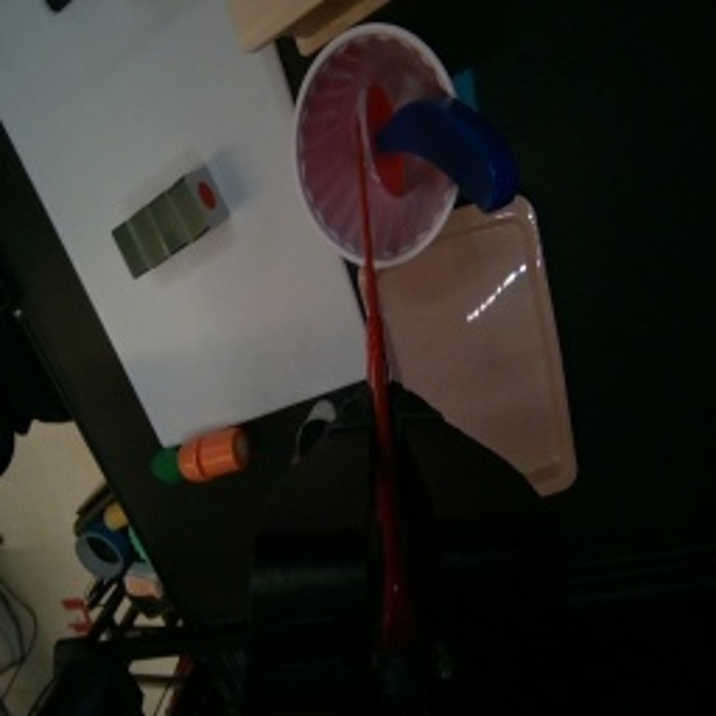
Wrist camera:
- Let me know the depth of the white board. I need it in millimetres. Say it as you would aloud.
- Three hundred ninety-one millimetres.
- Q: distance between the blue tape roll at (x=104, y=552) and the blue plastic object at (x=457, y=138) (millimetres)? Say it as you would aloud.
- Nine hundred fifty-nine millimetres.
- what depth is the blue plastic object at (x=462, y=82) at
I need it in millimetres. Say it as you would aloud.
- Three hundred twenty-seven millimetres.
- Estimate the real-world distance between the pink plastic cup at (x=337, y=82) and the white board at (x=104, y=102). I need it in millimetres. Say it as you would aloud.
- Two hundred fifty millimetres.
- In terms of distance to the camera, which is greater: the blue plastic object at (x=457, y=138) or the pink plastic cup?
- The pink plastic cup.
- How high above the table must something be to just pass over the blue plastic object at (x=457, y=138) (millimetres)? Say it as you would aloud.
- One hundred fifty-six millimetres.
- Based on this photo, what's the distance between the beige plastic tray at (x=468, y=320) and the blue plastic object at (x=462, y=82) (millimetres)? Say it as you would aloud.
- One hundred forty-four millimetres.
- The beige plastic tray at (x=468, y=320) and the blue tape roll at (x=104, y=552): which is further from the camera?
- The blue tape roll.
